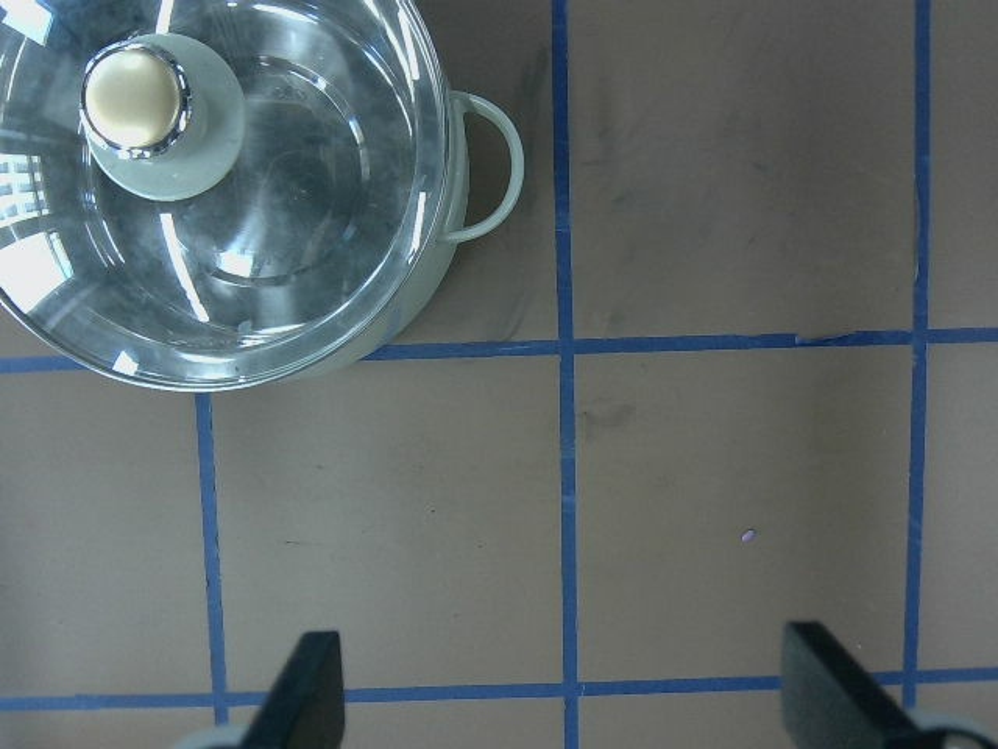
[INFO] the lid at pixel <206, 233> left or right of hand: left
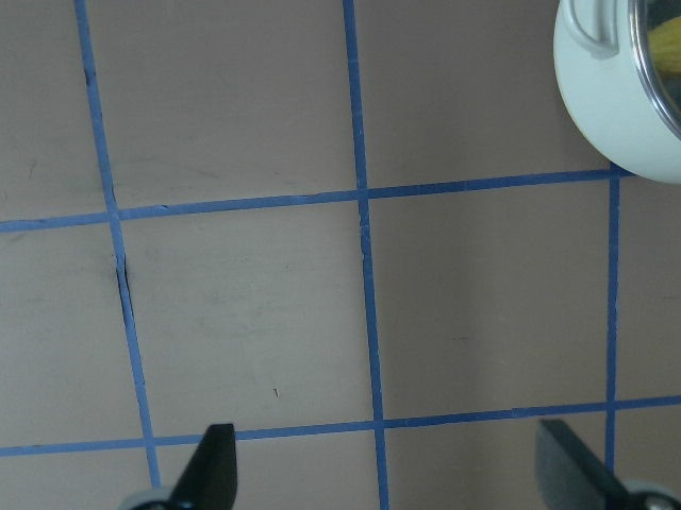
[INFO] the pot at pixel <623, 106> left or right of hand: right
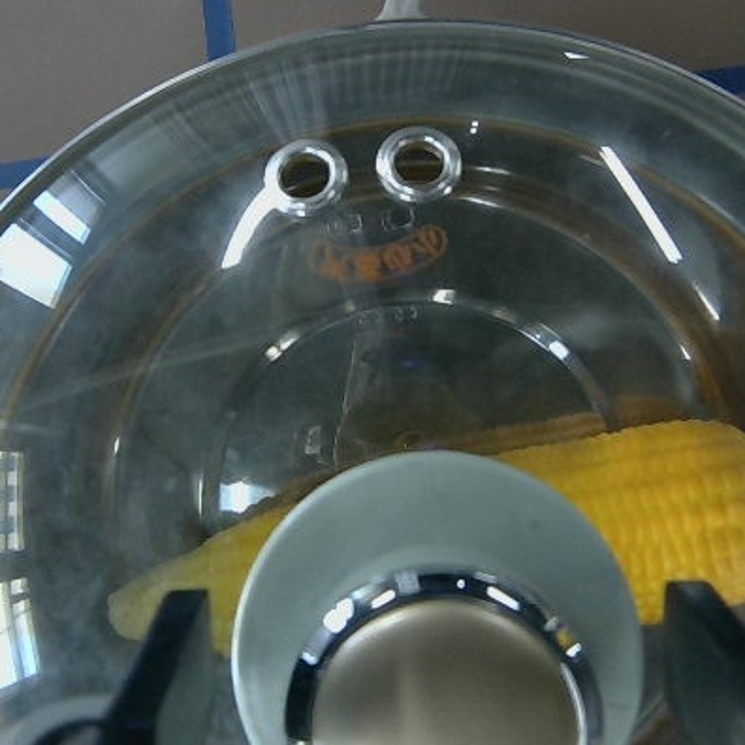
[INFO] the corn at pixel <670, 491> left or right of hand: right
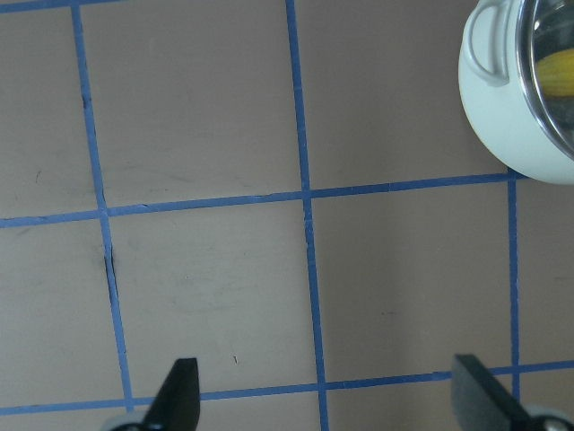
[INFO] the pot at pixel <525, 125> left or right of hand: right
